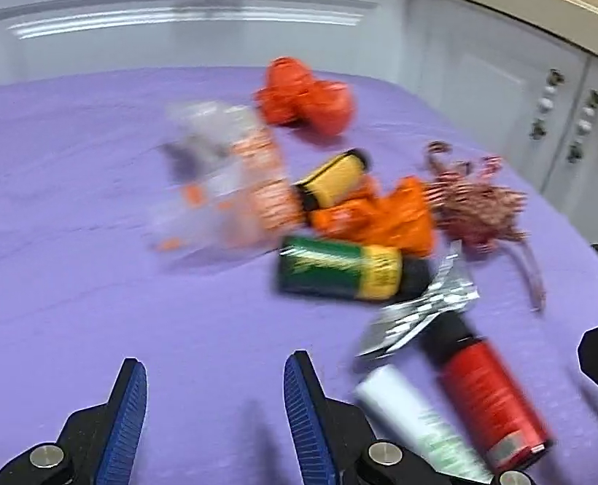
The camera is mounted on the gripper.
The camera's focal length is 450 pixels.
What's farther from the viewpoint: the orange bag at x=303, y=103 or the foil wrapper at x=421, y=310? orange bag
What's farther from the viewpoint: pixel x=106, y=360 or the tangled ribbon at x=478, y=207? tangled ribbon at x=478, y=207
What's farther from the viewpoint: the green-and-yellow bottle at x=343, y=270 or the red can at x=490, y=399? green-and-yellow bottle
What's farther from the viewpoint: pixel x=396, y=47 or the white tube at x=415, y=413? pixel x=396, y=47
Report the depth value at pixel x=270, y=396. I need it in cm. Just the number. 15.3
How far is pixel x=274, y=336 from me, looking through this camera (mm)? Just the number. 176
